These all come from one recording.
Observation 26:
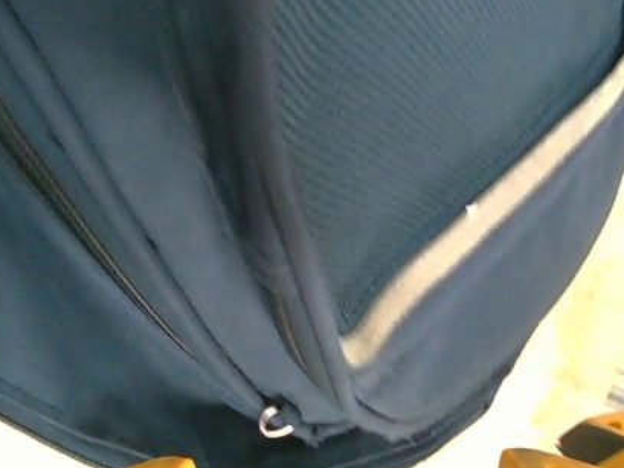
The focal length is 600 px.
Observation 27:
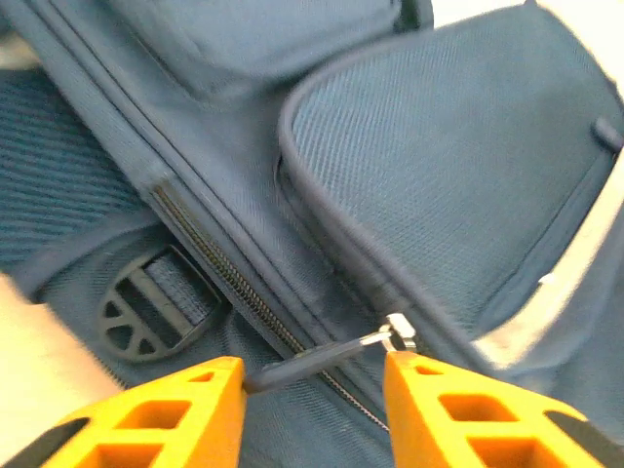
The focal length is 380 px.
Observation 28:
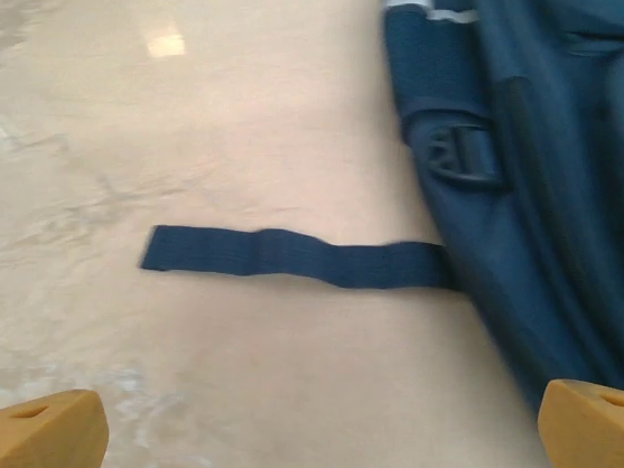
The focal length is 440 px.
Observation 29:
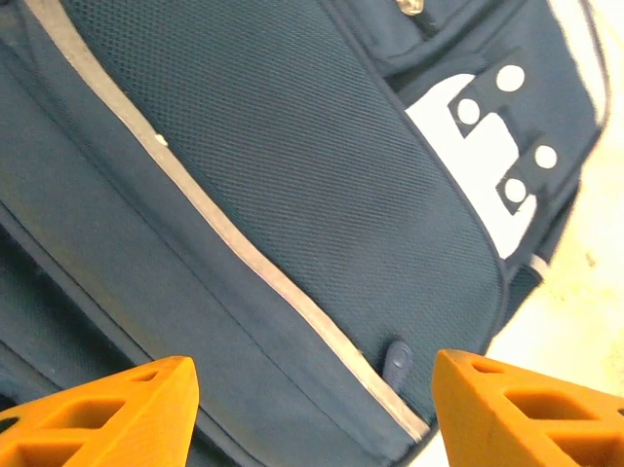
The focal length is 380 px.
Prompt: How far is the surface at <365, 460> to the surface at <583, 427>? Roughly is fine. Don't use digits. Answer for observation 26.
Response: three inches

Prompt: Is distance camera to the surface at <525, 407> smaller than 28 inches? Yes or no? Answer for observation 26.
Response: yes

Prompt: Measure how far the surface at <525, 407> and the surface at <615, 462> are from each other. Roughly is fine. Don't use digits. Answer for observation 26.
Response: eleven inches

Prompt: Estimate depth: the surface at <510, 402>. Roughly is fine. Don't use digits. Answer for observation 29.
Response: three inches

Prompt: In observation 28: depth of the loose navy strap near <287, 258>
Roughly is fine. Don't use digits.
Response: eight inches

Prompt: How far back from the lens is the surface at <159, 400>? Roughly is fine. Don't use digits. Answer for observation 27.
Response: three inches

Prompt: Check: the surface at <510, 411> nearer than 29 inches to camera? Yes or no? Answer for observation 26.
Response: yes

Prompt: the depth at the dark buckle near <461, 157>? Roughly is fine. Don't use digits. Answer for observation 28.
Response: eight inches

